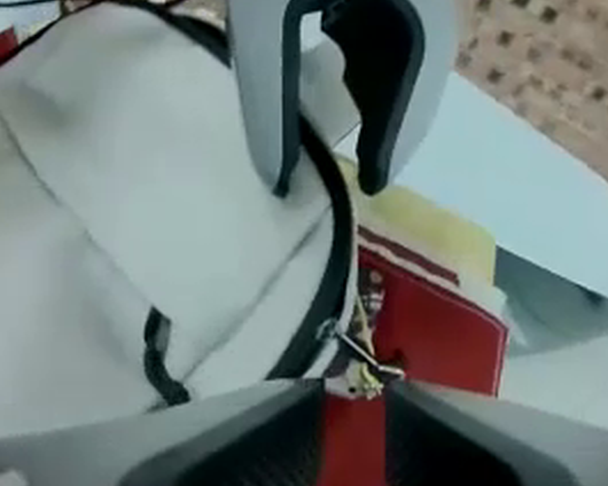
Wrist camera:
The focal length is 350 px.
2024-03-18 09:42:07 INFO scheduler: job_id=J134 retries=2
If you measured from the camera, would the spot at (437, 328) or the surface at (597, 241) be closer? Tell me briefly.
Looks like the spot at (437, 328).
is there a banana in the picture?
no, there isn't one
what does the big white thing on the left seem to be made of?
it looks like it's made of fabric, maybe canvas.
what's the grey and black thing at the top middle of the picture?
a gripper finger or jaw
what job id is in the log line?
J134
